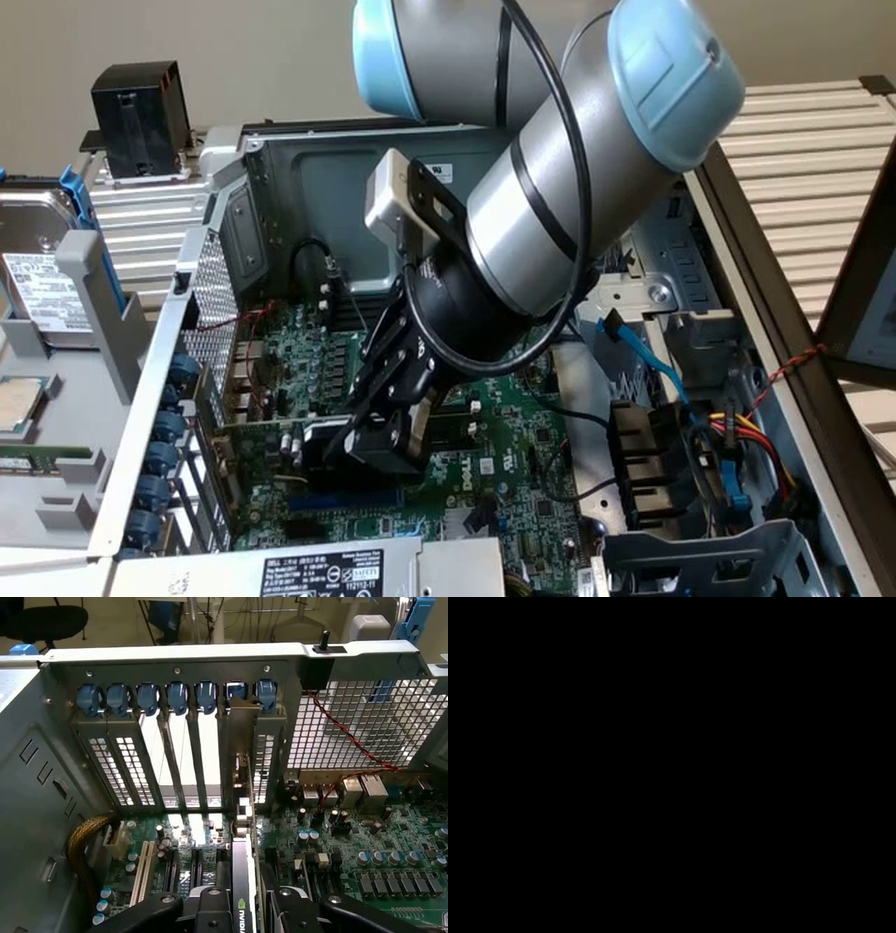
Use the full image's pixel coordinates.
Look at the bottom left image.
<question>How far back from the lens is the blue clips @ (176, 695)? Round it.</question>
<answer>Roughly 18 cm.</answer>
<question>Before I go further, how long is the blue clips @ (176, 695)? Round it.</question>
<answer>2 cm end to end.</answer>
